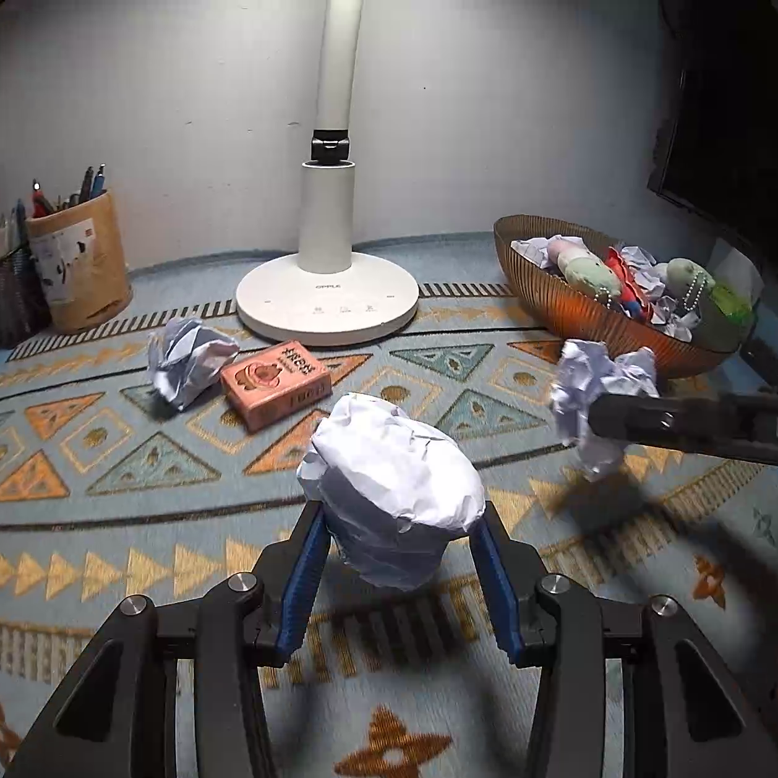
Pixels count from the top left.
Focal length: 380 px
Input: quick check: the white crumpled paper ball or the patterned mat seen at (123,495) closer to cam? Reply in plain English.
Output: The nearer to the camera, of the white crumpled paper ball and the patterned mat, is the white crumpled paper ball.
Input: Not the length, the width: how wide is the pink box (cm)? Reply in plain English.
Output: From the image, the width of the pink box is estimated at 6 cm.
Input: Please tell me the depth of the pink box as seen from the camera. In cm, please. Reply in plain English.
Output: From the lens, the pink box is about 21 cm away.
